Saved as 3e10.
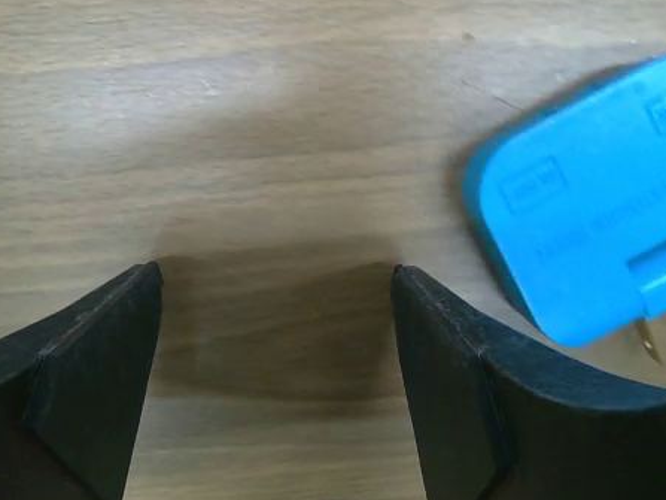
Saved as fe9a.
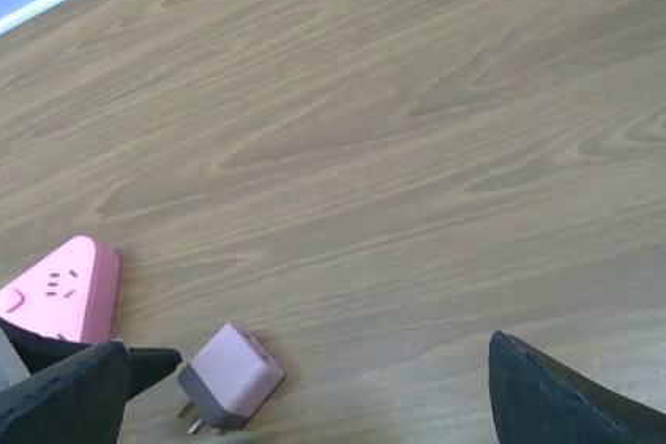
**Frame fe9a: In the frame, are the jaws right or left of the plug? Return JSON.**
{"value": "right"}

